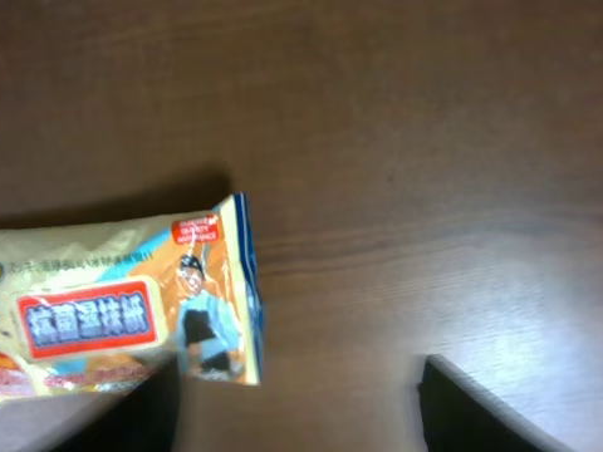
What's the distance to point (353,269) from the camera position (millimeters)? Along the camera's viewing axis, point (353,269) is 294 millimetres out.
Can you tell how far point (78,254) is from the camera (millimeters)? The estimated depth of point (78,254) from the camera is 256 millimetres.
What's the distance from my viewpoint to point (130,232) (millimeters)? The depth of point (130,232) is 256 millimetres.
